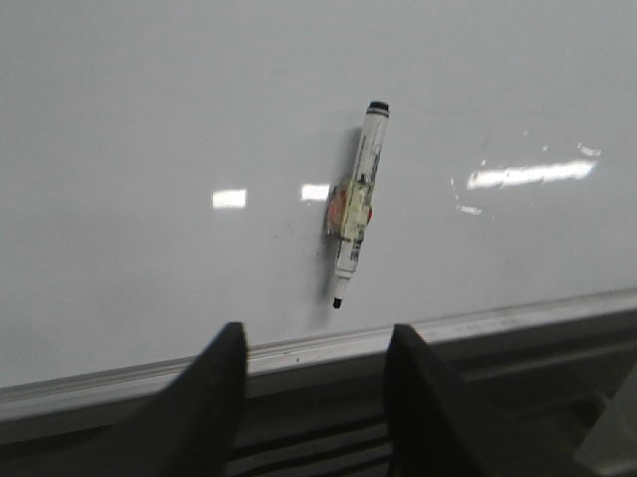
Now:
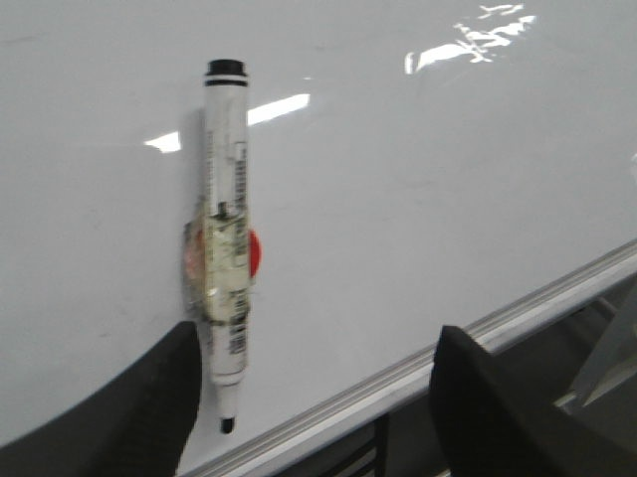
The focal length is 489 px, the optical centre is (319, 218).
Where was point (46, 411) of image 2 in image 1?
[236, 271]
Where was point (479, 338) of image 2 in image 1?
[497, 317]
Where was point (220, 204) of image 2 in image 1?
[362, 174]
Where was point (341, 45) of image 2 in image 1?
[442, 110]
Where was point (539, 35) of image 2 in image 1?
[568, 131]
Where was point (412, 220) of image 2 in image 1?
[465, 225]
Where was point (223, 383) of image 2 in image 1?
[341, 275]
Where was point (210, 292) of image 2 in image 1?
[345, 222]
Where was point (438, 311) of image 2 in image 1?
[472, 291]
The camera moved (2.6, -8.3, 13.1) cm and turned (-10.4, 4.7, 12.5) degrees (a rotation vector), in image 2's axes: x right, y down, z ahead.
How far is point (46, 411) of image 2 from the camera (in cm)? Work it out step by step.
In image 1: (236, 271)
Lens distortion: small
Corrected for the turn = (236, 271) rotated by (10.4, -4.7, -12.5) degrees = (199, 204)
Shift in y = 204 - 411 = -207 px
Pixels from centre = 204 - 218 = -14 px
Depth = (focal length * move down - pixels from centre * move ahead) / shift = (489 * (-8.3) - (-14) * 13.1) / (-207) = (-4058.7 - (-183.4)) / (-207) = -3875.3 / (-207) = 18.7 cm
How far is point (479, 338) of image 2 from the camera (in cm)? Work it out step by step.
In image 1: (497, 317)
Lens distortion: small
Corrected for the turn = (497, 317) rotated by (10.4, -4.7, -12.5) degrees = (458, 191)
Shift in y = 191 - 338 = -147 px
Pixels from centre = 191 - 218 = -27 px
Depth = (focal length * move down - pixels from centre * move ahead) / shift = (489 * (-8.3) - (-27) * 13.1) / (-147) = (-4058.7 - (-353.7)) / (-147) = -3705 / (-147) = 25.2 cm
